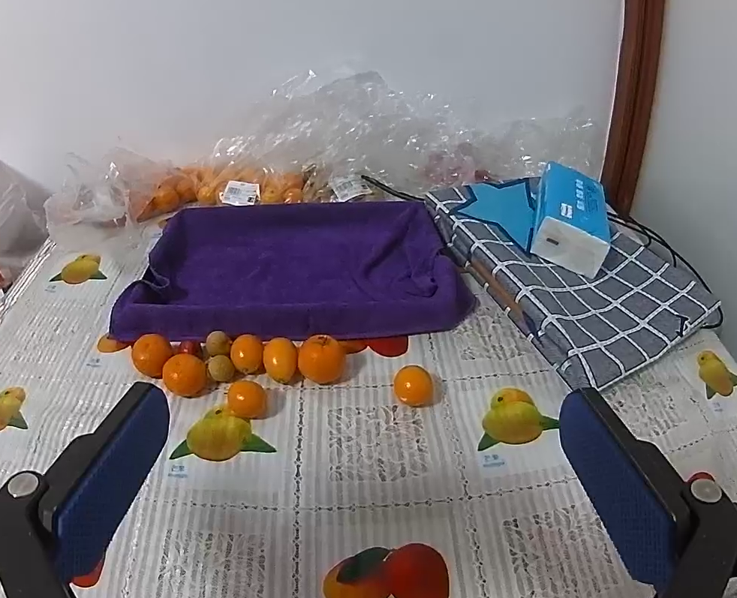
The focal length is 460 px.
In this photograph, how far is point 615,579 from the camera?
250 mm

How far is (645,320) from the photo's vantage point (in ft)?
1.41

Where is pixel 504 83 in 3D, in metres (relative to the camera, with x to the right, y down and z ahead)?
(0.223, -0.344, 0.666)

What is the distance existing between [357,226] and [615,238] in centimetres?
34.2

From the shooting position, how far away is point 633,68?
0.61m

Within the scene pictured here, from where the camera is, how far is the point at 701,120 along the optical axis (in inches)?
20.64

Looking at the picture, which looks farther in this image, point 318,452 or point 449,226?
point 449,226

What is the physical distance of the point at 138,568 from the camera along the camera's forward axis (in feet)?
0.85

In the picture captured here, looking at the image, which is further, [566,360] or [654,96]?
[654,96]

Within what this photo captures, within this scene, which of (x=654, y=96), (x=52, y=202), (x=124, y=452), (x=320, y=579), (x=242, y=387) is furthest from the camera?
(x=654, y=96)

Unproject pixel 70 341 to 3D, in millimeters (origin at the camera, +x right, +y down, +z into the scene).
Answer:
(-329, 55, 434)

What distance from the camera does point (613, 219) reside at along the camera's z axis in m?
0.60

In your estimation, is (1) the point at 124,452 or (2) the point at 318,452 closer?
(1) the point at 124,452

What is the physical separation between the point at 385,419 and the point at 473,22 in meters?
0.59

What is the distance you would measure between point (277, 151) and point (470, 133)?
303 mm

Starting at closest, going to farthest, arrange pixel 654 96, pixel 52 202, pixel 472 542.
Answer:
pixel 472 542
pixel 52 202
pixel 654 96

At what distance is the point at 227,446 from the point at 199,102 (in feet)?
1.80

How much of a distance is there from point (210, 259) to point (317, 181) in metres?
0.20

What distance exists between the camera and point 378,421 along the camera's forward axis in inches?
14.85

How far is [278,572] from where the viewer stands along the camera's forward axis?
0.27 meters

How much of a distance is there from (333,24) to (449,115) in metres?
0.23

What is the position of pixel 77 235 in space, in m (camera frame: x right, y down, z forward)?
(-0.439, -0.086, 0.594)

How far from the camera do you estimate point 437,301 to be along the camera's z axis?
443 mm
